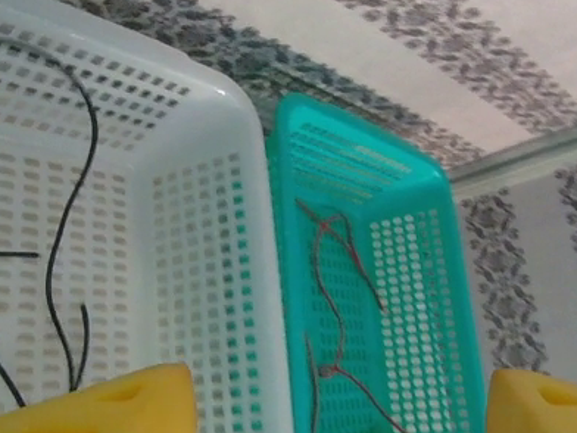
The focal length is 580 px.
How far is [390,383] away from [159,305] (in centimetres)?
28.1

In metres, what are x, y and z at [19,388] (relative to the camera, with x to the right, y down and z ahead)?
(-0.155, 0.099, 0.352)

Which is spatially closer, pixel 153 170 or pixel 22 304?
pixel 22 304

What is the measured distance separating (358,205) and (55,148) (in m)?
0.332

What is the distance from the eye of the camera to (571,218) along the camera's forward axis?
2.231ft

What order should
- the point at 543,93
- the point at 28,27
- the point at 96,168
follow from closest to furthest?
1. the point at 28,27
2. the point at 96,168
3. the point at 543,93

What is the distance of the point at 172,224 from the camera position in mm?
425

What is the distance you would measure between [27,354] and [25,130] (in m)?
0.140

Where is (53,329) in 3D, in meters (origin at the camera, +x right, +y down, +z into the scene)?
(-0.145, 0.070, 0.375)

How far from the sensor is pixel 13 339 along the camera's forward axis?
1.171ft

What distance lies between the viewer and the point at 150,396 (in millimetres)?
81

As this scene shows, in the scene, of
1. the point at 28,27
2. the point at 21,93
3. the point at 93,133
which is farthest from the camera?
the point at 93,133

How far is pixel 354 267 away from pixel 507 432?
0.538 meters

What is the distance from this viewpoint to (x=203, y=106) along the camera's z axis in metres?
0.405

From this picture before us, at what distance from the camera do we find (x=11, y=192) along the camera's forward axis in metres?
0.378

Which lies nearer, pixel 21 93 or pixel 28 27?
pixel 28 27

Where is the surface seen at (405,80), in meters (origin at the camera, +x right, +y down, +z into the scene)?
(0.112, -0.130, 0.540)

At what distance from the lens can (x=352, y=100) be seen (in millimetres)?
570

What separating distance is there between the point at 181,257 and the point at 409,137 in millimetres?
353

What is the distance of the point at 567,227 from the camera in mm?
683

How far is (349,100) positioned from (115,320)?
0.303m

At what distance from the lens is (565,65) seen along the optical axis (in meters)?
0.533

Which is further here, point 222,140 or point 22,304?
point 222,140
